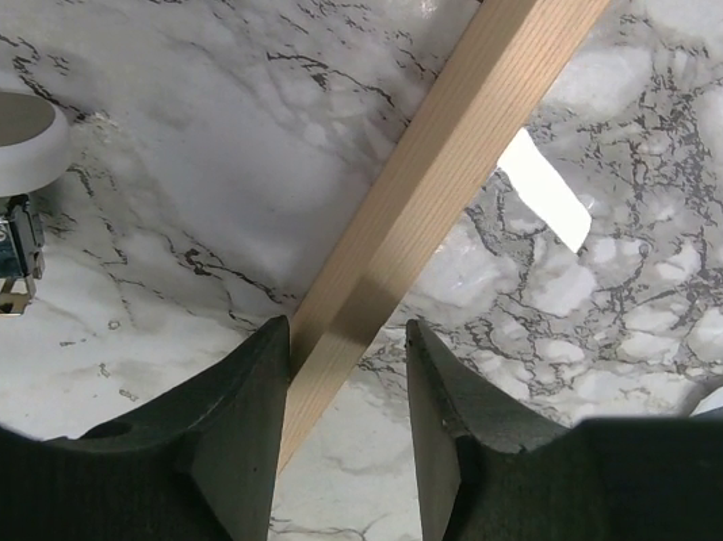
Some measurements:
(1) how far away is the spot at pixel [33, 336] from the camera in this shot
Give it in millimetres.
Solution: around 142 millimetres
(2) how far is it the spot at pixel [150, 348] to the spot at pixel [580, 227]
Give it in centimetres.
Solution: around 13.4 centimetres
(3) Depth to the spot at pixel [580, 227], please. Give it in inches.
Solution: around 6.4 inches
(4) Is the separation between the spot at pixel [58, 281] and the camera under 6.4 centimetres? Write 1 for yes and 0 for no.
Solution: 0
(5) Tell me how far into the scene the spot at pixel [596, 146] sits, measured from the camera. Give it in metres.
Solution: around 0.147 metres
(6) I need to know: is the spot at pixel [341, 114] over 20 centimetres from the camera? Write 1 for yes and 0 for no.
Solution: 0
